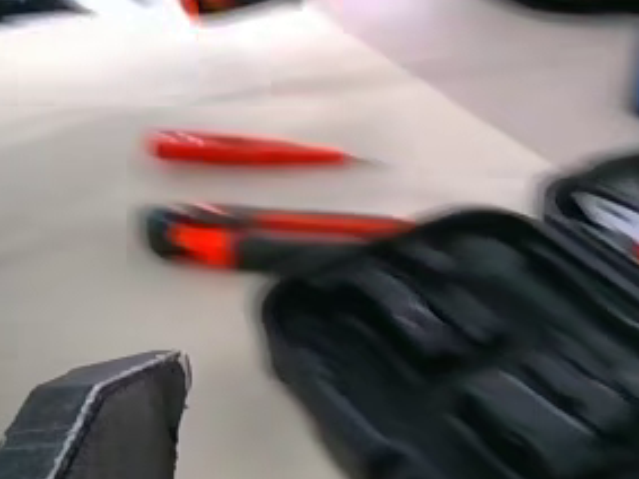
Input: How far does the camera sit from the surface at (504, 263), in m? Leave out the unit.
Output: 0.364
Input: need distance the surface at (296, 335) to the surface at (335, 227)
In m, please. Leave out the unit.
Output: 0.075
Input: Based on this photo, what's the distance between the surface at (504, 263) and the surface at (461, 89), in m? Leave out the unit.
Output: 0.224
